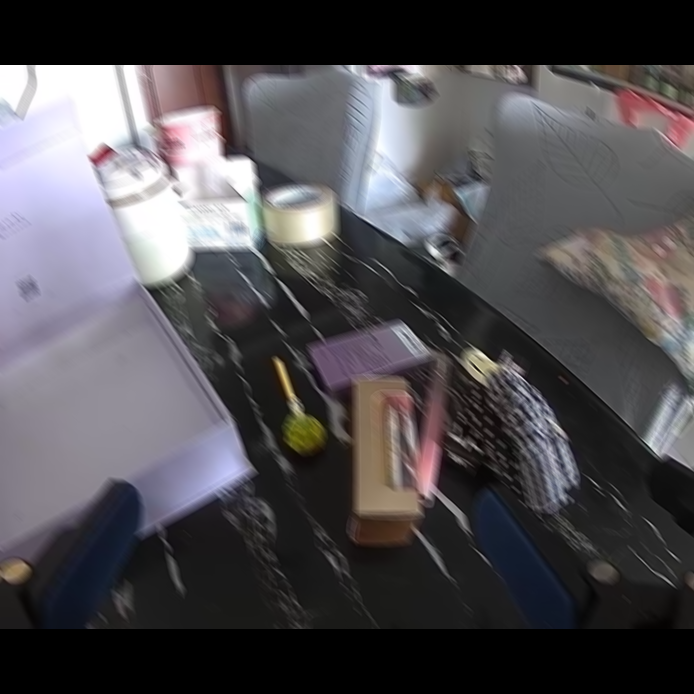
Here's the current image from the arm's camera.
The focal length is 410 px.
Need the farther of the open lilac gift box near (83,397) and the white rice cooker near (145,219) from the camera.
Of the open lilac gift box near (83,397) and the white rice cooker near (145,219), the one with the larger depth is the white rice cooker.
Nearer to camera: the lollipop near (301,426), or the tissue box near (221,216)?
Between the lollipop near (301,426) and the tissue box near (221,216), the lens is nearest to the lollipop.
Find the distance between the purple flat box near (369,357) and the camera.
From where the picture was taken, the purple flat box near (369,357) is about 0.329 m away.
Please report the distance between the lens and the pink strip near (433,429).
Measured from the camera, the pink strip near (433,429) is 0.280 m away.
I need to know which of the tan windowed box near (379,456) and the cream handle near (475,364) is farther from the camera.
Between the tan windowed box near (379,456) and the cream handle near (475,364), the object deeper in the scene is the cream handle.
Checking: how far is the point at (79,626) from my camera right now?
The point at (79,626) lies at roughly 0.056 m from the camera.
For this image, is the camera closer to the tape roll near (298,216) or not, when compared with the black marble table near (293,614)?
No
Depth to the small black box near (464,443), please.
From where the picture was taken, the small black box near (464,443) is about 0.262 m away.
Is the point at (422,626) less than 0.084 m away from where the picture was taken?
No
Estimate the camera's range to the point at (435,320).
The point at (435,320) appears at a camera distance of 0.390 m.
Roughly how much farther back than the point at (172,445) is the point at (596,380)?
From the camera, the point at (596,380) is more distant than the point at (172,445) by 0.160 m.
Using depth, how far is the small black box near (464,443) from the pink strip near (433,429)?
The small black box near (464,443) and the pink strip near (433,429) are 0.027 m apart.
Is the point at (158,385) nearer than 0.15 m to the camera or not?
No
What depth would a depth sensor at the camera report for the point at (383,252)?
Judging by eye, the point at (383,252) is 0.489 m from the camera.
